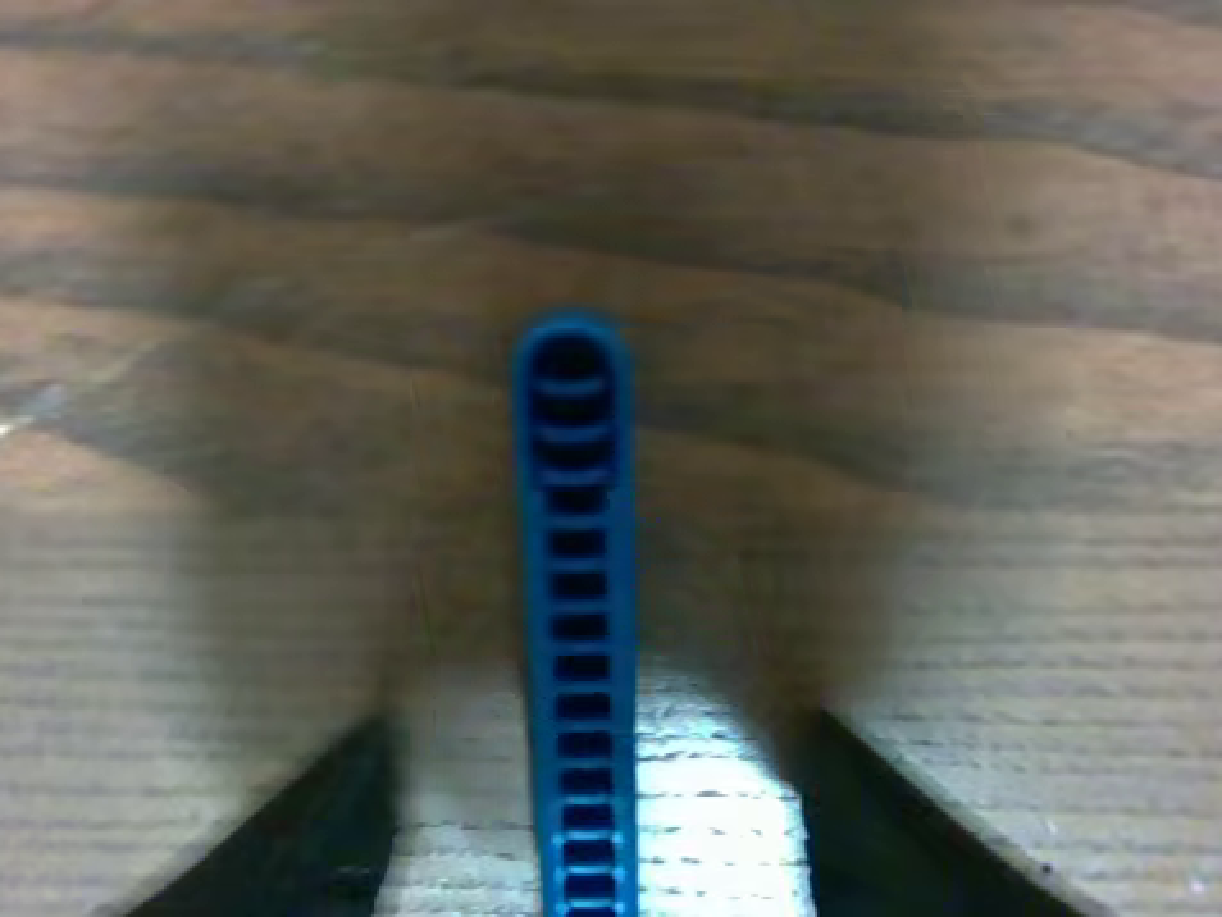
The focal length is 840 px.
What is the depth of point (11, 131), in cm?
7.9
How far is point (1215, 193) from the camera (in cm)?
8.1
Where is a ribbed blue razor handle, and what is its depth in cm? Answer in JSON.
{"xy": [570, 375], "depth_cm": 8.4}
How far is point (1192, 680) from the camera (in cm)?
9.4
